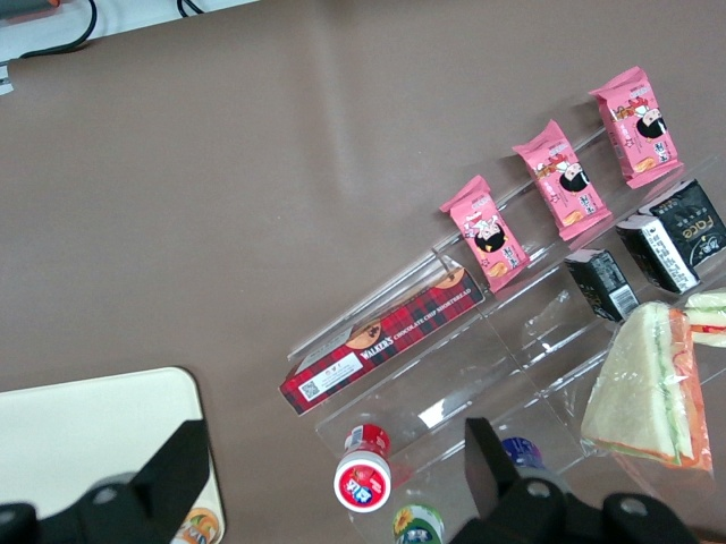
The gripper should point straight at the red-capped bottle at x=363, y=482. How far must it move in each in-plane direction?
right 0.4 cm / down 17.8 cm
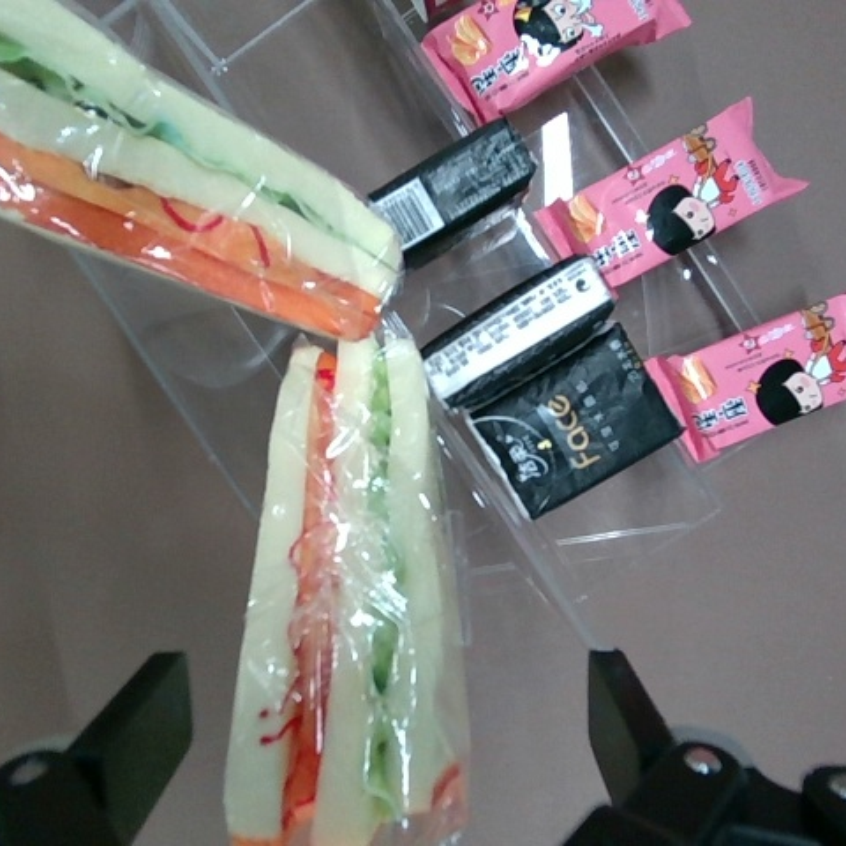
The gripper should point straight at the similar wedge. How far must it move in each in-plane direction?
left 6.7 cm / up 11.5 cm
